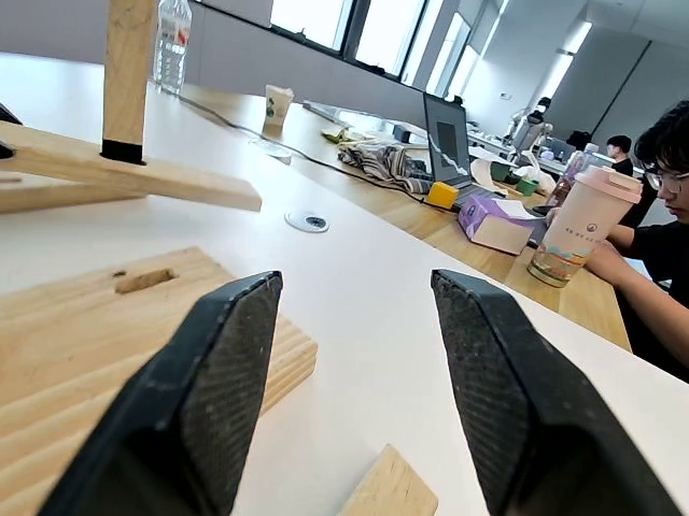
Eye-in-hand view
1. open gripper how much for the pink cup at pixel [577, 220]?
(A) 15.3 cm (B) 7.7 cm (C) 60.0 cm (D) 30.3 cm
B
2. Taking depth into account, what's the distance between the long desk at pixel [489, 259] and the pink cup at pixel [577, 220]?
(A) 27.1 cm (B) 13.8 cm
B
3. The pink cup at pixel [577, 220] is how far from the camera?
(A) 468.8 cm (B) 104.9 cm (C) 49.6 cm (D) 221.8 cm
C
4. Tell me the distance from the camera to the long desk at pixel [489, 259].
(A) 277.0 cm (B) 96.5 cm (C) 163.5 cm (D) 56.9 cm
D
